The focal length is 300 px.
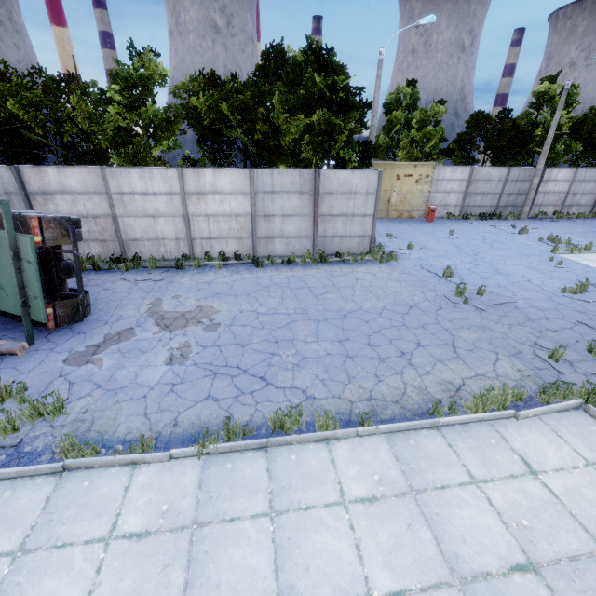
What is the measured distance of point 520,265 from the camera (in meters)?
13.3

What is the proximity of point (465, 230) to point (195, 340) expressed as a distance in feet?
62.1

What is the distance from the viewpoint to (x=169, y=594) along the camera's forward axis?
3223 millimetres

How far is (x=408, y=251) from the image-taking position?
1489 cm

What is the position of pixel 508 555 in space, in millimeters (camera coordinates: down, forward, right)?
(3109, 3598, 2546)

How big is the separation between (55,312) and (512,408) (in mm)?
10542

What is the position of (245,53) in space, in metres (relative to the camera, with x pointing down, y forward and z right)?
(-58.81, 71.69, -12.66)

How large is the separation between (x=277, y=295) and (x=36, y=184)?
32.9ft

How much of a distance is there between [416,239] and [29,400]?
56.9 ft

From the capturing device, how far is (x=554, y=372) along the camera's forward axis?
6.71 m

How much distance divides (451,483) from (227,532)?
3202 millimetres

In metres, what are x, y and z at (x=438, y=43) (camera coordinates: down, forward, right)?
(-64.53, 75.50, 35.51)

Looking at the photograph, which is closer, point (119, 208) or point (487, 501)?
point (487, 501)

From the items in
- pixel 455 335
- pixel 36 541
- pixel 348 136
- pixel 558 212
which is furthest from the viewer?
pixel 558 212

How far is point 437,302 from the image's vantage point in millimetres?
9828

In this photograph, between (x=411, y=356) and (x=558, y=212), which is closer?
(x=411, y=356)

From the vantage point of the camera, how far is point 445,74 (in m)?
77.4

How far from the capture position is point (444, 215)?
23.3 metres

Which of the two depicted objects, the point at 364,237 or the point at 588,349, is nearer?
the point at 588,349

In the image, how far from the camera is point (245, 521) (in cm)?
388

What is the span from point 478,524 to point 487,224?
873 inches

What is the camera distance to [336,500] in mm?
4129

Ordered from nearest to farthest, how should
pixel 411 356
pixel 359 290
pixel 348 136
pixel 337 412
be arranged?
1. pixel 337 412
2. pixel 411 356
3. pixel 359 290
4. pixel 348 136
